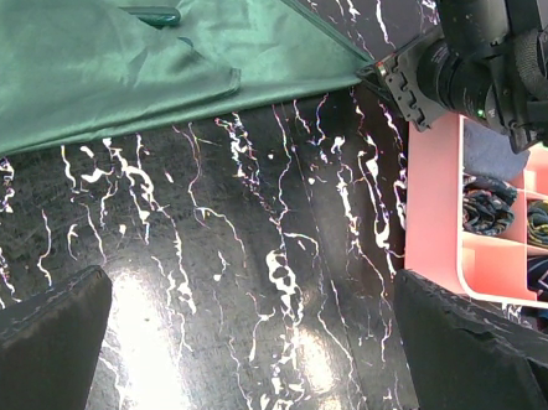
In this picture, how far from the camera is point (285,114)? 0.478 m
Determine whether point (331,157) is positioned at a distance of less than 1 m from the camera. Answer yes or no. Yes
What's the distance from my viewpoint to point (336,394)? 0.456 m
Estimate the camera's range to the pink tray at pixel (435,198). 0.484 m
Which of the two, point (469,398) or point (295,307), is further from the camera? Point (295,307)
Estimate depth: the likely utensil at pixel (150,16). 0.419 m
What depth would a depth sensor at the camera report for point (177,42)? 0.425 m
